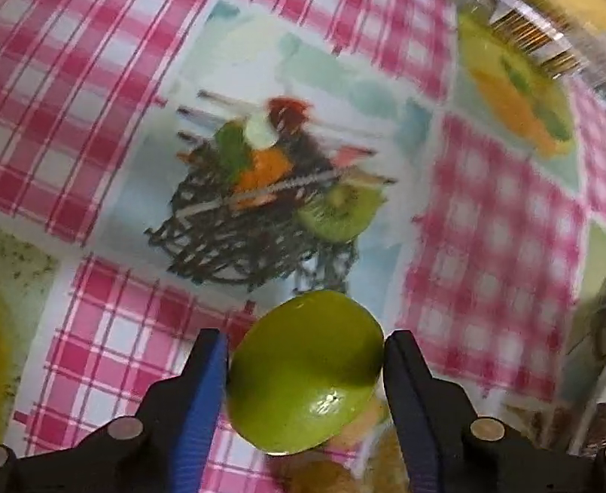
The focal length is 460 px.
- Give me the depth of pixel (31, 7). Give it in cm. No need to be exact.
= 15
- Which sits closer to the camera, pixel (506, 442) or pixel (435, 255), in this frame?
= pixel (506, 442)
- Okay, pixel (584, 59) versus pixel (169, 123): which one's closer to the camera?
= pixel (169, 123)
- Estimate the true distance between pixel (369, 307) and pixel (584, 59). Give it in cm. No need to be exact.
= 23
- How distant is pixel (169, 123) from pixel (506, 442)? Give it in cm. No need to be exact.
= 15
